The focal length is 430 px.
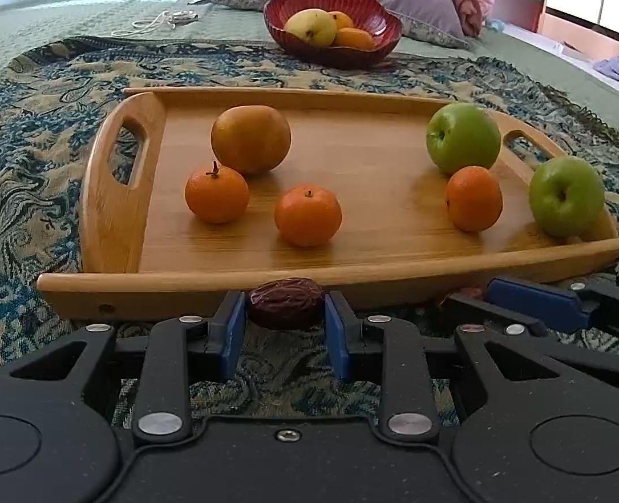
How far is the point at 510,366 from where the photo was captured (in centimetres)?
8.9

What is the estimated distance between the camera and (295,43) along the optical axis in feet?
1.796

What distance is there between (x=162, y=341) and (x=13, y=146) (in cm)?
30.8

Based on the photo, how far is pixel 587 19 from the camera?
3.862ft

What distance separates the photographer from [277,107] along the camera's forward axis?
1.244ft

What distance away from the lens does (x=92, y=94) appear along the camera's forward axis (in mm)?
379

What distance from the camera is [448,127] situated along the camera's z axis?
0.289 meters

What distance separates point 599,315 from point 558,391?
0.380 feet

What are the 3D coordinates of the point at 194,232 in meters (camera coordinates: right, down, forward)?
(-0.063, -0.010, 0.229)

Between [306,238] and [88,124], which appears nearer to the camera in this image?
[306,238]

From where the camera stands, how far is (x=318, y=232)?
0.725ft

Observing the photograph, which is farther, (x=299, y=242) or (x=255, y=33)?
(x=255, y=33)

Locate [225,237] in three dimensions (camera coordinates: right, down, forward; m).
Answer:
(-0.046, -0.007, 0.230)

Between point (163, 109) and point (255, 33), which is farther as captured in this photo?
point (255, 33)

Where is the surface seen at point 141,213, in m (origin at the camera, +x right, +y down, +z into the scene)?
(-0.096, -0.020, 0.229)

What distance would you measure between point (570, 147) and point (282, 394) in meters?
0.438

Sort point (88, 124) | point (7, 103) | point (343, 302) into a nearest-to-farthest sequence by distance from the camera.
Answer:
point (343, 302), point (88, 124), point (7, 103)

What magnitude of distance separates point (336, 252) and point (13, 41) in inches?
32.81

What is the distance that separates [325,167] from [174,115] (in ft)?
0.482

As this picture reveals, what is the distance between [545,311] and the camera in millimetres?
170

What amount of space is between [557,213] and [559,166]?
0.104 ft

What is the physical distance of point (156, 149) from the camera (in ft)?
0.944

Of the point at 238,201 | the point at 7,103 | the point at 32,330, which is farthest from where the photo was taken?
the point at 7,103
